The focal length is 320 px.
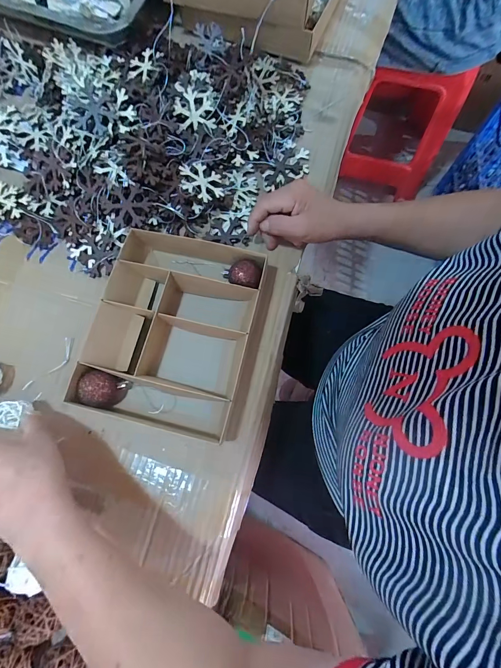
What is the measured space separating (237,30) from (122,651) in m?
0.689

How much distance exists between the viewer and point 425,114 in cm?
130.0

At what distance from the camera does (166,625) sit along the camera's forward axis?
21.9 cm

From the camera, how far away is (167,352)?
1.196 ft

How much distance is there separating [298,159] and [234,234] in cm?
14.1

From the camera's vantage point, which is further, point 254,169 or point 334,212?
point 254,169

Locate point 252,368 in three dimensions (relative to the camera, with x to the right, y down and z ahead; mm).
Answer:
(2, 39, 364)

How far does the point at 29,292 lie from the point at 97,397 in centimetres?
17.6

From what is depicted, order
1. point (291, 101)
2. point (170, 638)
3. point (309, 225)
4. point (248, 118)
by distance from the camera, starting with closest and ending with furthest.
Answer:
point (170, 638) < point (309, 225) < point (248, 118) < point (291, 101)

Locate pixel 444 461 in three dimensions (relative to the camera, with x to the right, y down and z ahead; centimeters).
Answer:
(13.1, 8.6, 21.6)

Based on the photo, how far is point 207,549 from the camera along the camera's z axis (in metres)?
0.317

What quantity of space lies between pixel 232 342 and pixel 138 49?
43.6 centimetres

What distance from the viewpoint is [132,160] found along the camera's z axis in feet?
1.251

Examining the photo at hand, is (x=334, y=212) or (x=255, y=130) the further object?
(x=255, y=130)

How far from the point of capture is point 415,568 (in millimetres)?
205

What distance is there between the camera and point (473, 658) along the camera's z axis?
0.155 meters

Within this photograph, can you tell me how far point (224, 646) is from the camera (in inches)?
8.74

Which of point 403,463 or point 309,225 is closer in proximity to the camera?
point 403,463

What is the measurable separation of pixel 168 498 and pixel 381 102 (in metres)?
1.518

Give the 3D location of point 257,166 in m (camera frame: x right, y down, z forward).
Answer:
(0.009, -0.221, 0.422)

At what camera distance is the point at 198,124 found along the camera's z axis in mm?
408

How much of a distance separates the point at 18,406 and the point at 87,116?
0.340 meters

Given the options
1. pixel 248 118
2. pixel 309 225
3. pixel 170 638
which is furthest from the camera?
pixel 248 118
